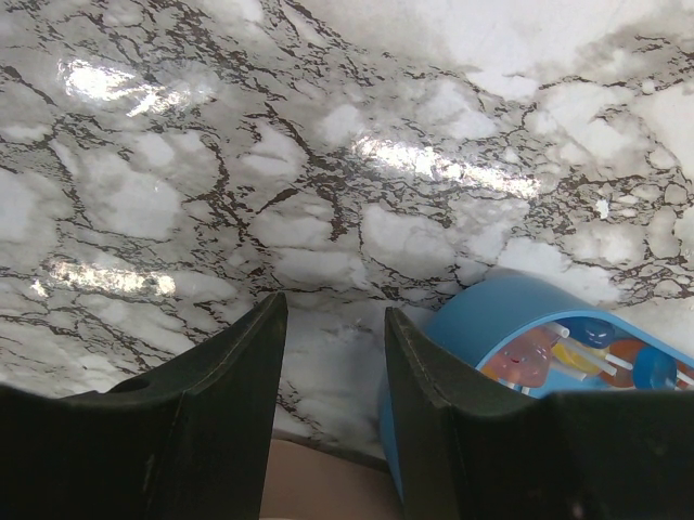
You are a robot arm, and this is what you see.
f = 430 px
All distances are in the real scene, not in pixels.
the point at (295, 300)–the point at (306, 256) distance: 1.7 centimeters
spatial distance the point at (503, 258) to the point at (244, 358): 11.4 centimeters
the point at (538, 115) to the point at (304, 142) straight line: 8.6 centimeters
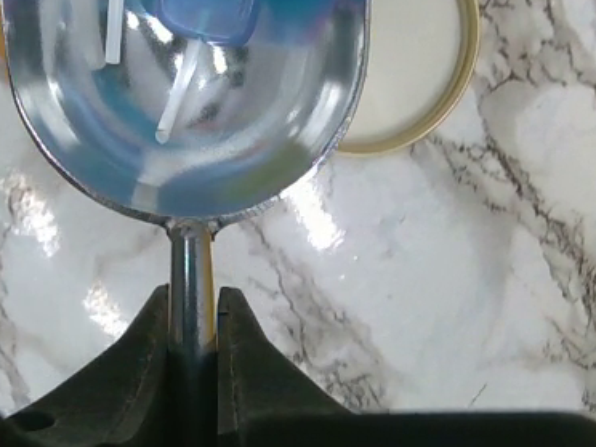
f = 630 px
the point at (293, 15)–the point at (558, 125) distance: 20.4 centimeters
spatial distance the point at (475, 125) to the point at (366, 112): 4.9 centimeters
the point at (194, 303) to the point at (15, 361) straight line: 17.4 centimeters
